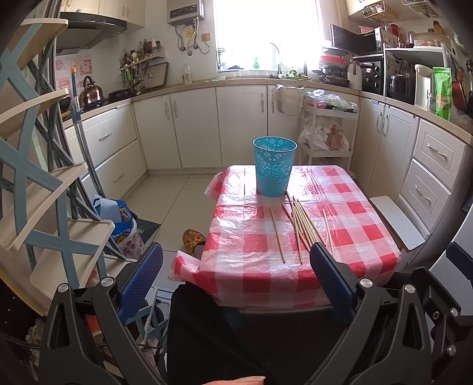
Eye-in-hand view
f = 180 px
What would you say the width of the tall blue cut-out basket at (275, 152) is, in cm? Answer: I'd estimate 10.5 cm.
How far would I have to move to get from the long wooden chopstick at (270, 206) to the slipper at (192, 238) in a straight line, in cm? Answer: The distance is about 49.0 cm.
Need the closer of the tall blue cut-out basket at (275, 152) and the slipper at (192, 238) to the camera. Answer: Closer: the tall blue cut-out basket
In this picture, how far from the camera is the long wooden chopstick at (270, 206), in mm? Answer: The camera is 518 mm from the long wooden chopstick at (270, 206).
